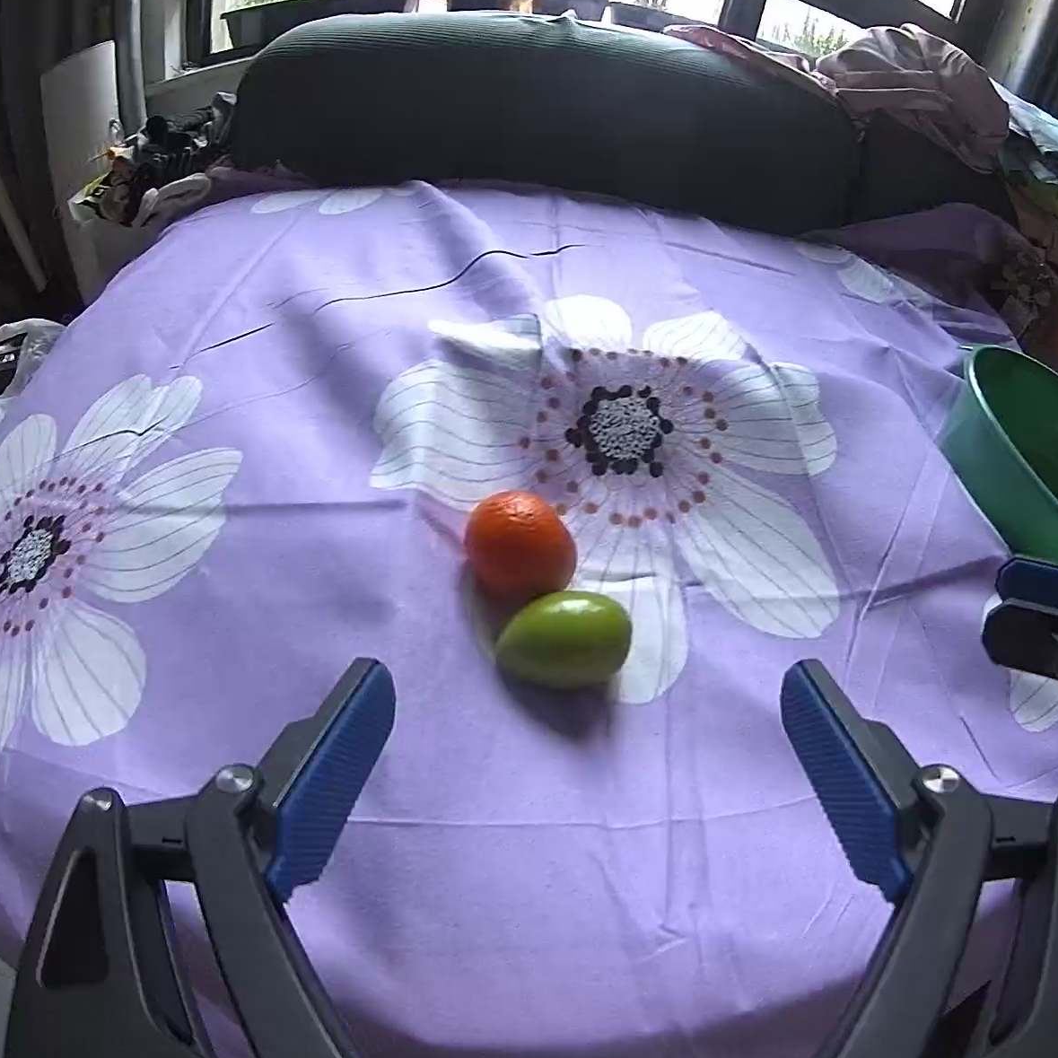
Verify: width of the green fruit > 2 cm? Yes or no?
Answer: yes
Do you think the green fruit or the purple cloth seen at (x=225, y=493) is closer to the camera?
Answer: the green fruit
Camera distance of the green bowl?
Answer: around 32.4 cm
